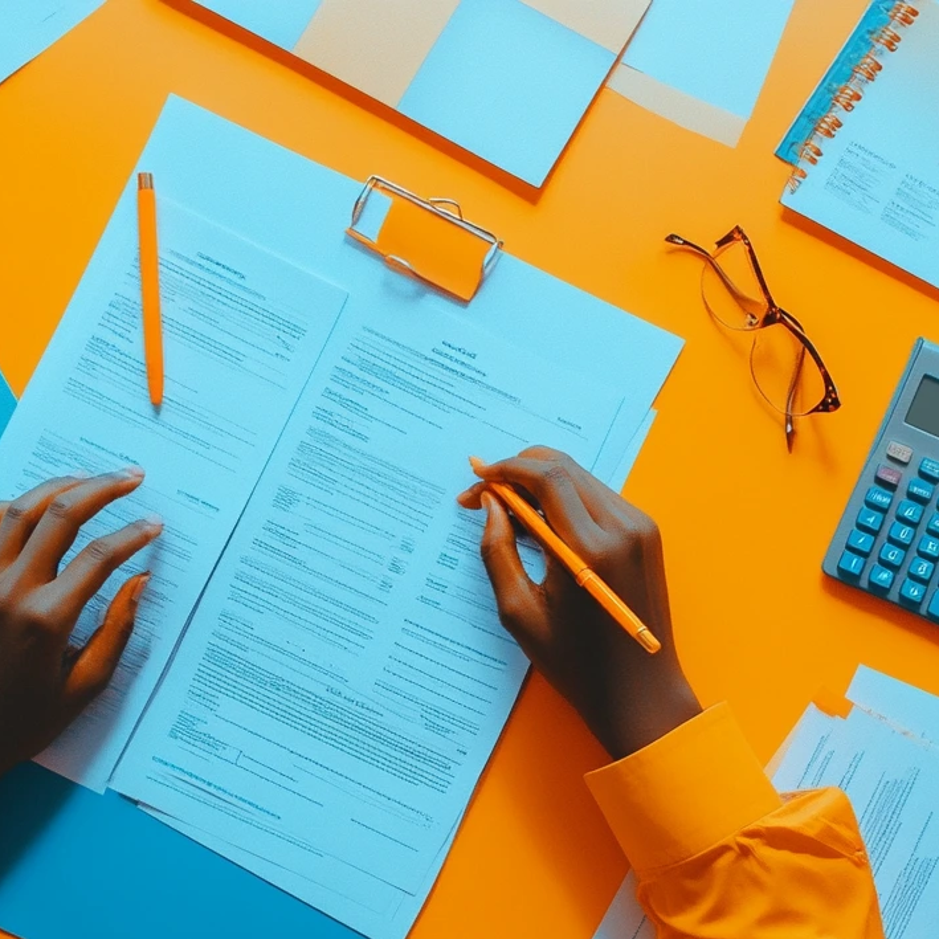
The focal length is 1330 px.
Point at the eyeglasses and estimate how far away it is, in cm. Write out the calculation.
Pixel: (760, 326)
Opposite edges: (677, 235), (812, 413)
Span in the image = sqrt((812 - 677)^2 + (413 - 235)^2) = 223 px
Actual span ≈ 11.4 cm
Distance = focal length * actual span / span in the image = 1330 * 11.4 / 223 = 68.0 cm
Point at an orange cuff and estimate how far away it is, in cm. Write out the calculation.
Pixel: (684, 792)
Opposite edges: (612, 827), (756, 756)
Span in the image = sqrt((756 - 612)^2 + (827 - 756)^2) = 161 px
Actual span ≈ 7.5 cm
Distance = focal length * actual span / span in the image = 1330 * 7.5 / 161 = 62.0 cm
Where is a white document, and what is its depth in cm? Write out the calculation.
Pixel: (359, 624)
Opposite edges: (272, 878), (464, 323)
Span in the image = sqrt((464 - 272)^2 + (878 - 323)^2) = 587 px
Actual span ≈ 29.0 cm
Distance = focal length * actual span / span in the image = 1330 * 29.0 / 587 = 65.7 cm
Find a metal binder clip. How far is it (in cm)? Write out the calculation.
Pixel: (424, 244)
Opposite edges: (355, 203), (488, 273)
Span in the image = sqrt((488 - 355)^2 + (273 - 203)^2) = 150 px
Actual span ≈ 7.4 cm
Distance = focal length * actual span / span in the image = 1330 * 7.4 / 150 = 65.6 cm
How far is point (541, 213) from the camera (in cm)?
67.2
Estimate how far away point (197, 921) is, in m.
0.65
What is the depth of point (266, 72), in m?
0.67
